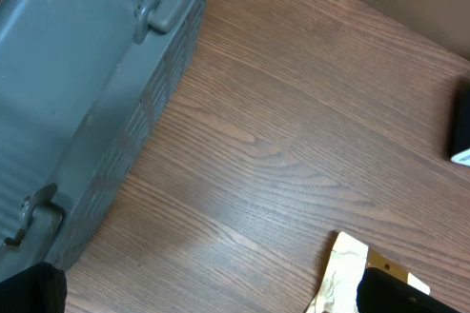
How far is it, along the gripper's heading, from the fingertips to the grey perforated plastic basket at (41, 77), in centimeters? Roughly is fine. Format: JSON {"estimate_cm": 34}
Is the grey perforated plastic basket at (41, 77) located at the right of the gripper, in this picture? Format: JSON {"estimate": false}
